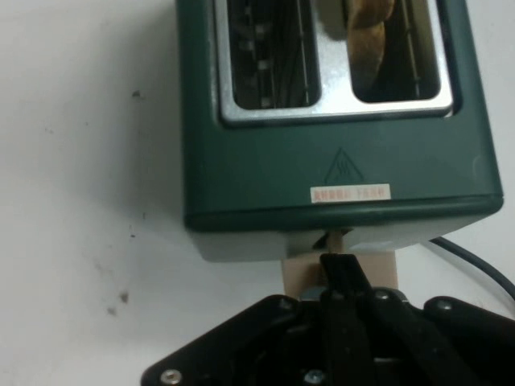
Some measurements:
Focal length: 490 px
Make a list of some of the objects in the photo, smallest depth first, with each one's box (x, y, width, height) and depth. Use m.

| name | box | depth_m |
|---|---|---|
| green toaster | [177, 0, 326, 250] | 0.195 |
| toasted bread slice | [348, 23, 37, 73] | 0.211 |

